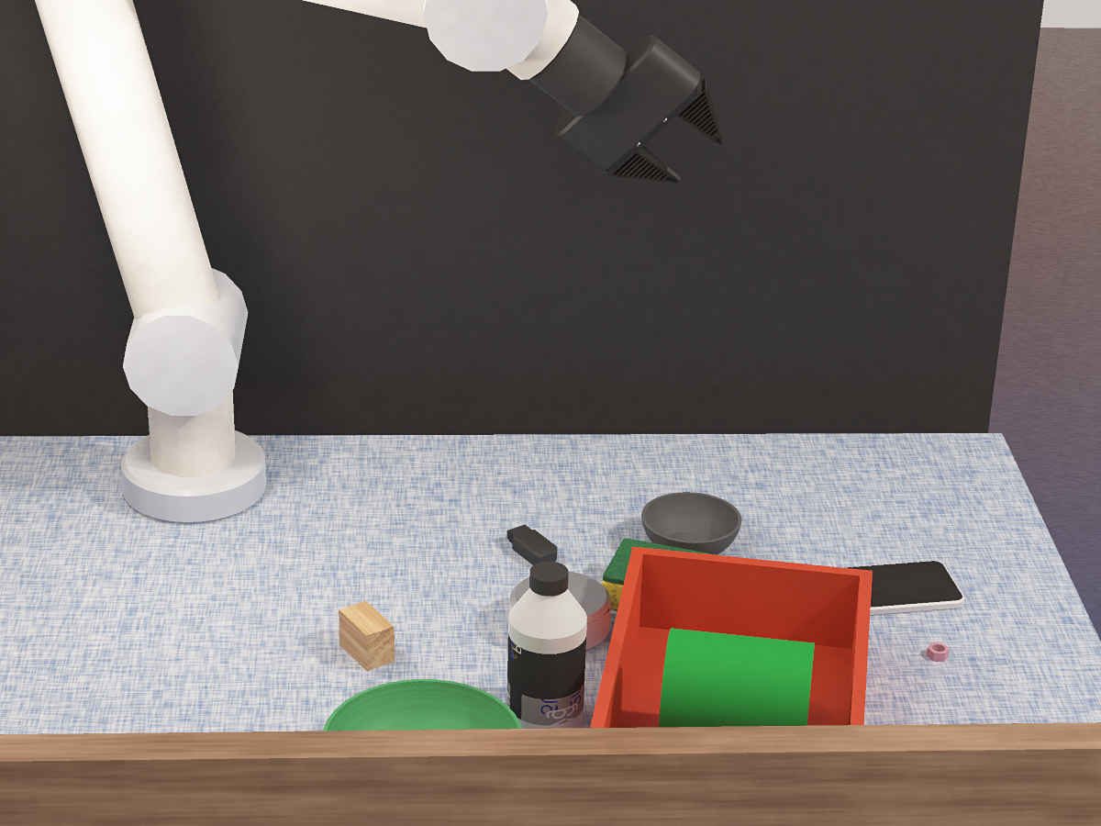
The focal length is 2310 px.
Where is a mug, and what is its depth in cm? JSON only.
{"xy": [734, 680], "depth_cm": 173.1}
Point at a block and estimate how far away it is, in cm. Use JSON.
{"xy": [366, 635], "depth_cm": 188.0}
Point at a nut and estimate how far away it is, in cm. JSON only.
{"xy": [938, 652], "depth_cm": 192.8}
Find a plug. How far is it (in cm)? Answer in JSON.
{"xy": [531, 545], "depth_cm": 204.9}
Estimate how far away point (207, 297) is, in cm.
203.9
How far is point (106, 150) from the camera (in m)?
1.953
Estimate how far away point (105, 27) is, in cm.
190.5
